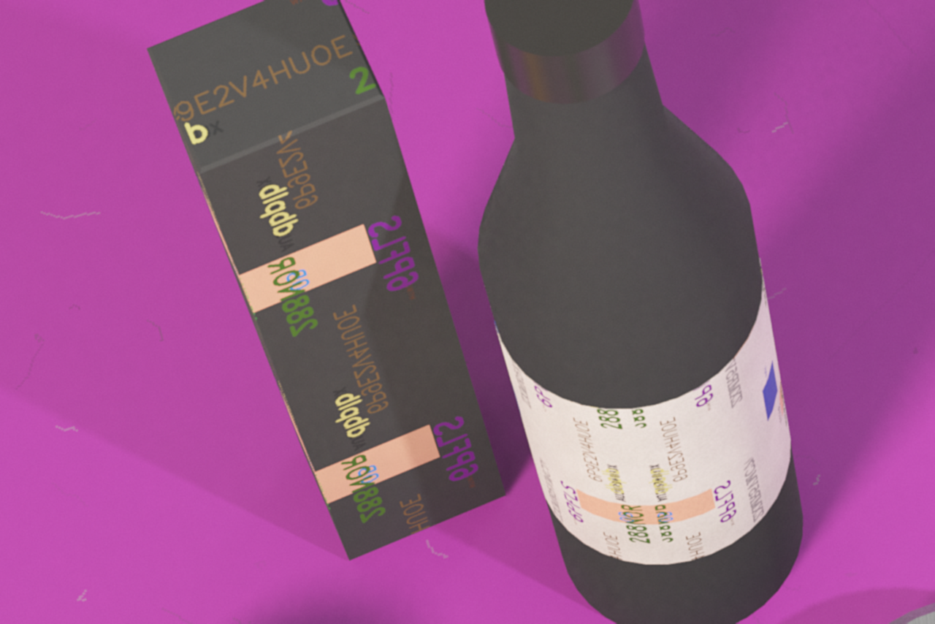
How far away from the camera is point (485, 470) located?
994 mm

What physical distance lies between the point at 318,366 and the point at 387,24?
0.181 meters

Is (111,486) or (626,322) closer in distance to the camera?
(626,322)

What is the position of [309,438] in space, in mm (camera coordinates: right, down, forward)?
(-37, 29, 951)

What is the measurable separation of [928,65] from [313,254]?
0.229 m

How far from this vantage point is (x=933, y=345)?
1.012 meters

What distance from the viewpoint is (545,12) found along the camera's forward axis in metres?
0.798

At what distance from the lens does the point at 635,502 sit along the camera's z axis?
3.023 feet

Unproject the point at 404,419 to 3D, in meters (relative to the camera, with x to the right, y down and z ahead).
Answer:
(-0.015, 0.025, 0.961)

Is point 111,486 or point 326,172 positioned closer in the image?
point 326,172

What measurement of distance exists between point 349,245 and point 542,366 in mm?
51

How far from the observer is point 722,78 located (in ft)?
3.480

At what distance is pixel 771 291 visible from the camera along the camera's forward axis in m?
1.027

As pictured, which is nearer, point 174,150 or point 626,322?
point 626,322

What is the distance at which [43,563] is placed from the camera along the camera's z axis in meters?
1.018

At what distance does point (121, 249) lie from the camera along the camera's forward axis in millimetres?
1062
